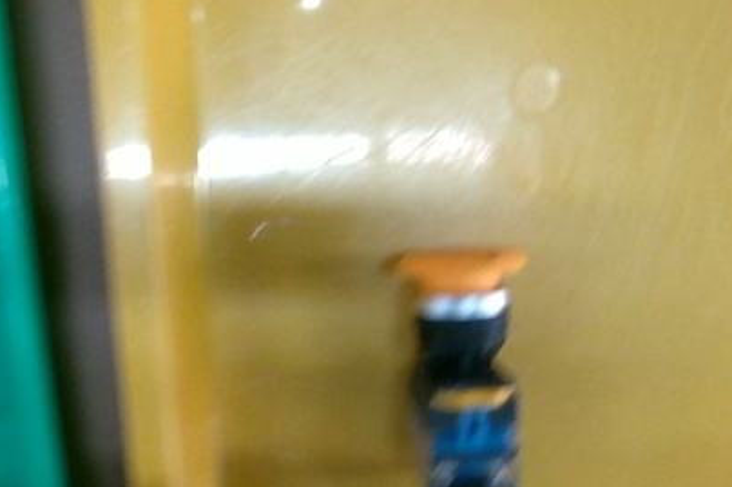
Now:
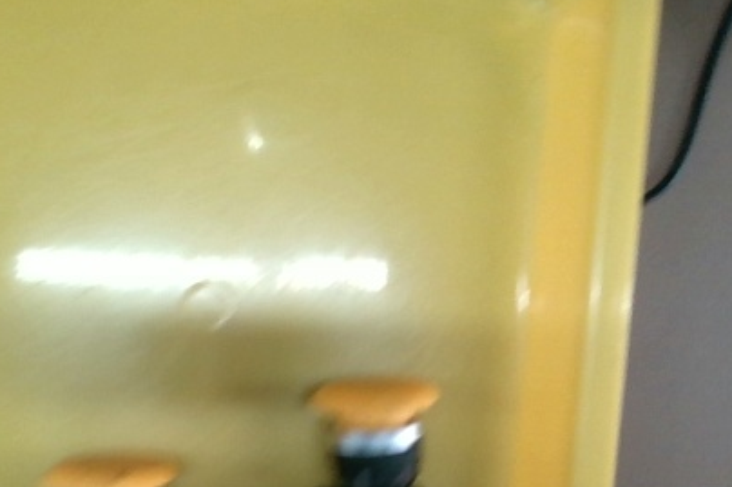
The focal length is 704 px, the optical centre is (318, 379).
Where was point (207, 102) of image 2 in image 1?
out of view
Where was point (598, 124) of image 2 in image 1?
out of view
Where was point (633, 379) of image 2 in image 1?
out of view
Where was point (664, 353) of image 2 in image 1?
out of view
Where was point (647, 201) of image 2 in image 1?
out of view
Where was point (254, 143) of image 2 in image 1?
out of view
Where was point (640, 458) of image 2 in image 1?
out of view
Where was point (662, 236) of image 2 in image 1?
out of view
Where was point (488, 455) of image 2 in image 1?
out of view
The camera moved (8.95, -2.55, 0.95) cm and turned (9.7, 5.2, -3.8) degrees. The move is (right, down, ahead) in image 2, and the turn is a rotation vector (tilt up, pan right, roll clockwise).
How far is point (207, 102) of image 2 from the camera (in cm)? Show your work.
Match in image 1: out of view, so can't triangulate
Depth by eye ≈ 22.5 cm
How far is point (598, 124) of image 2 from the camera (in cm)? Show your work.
Match in image 1: out of view, so can't triangulate
Depth by eye ≈ 21.4 cm
